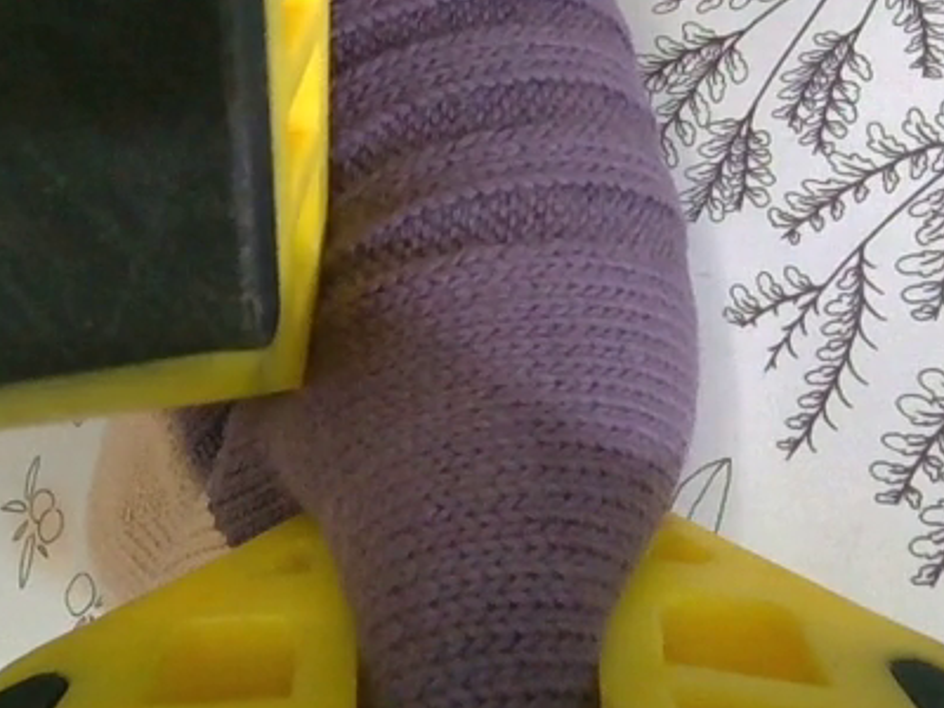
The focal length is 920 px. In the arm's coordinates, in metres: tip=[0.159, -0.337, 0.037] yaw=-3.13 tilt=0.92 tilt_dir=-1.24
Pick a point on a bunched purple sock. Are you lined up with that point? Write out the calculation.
Bunched purple sock: pixel (501, 251)
Spot straight below the gripper: (476, 566)
Error right in the image ≈ 0.014 m
Error up in the image ≈ 0.023 m
Image right, in the arm's axes = (cos(yaw), sin(yaw)) = (cos(-3.13), sin(-3.13)) = (-1.000, -0.012)
Image up, in the arm's axes = (-sin(yaw), cos(yaw)) = (0.012, -1.000)
Move = error right * image right + error up * image up = 0.014 * (-1.000, -0.012) + 0.023 * (0.012, -1.000) = (-0.014, -0.023) m
Target = tip + move = (0.159, -0.337) + (-0.014, -0.023) = (0.145, -0.360) m
Length of the move = sqrt((-0.014)^2 + (-0.023)^2) = 0.027 m
Lined up (within 0.02 m)? 0.027 >= 0.02, so no
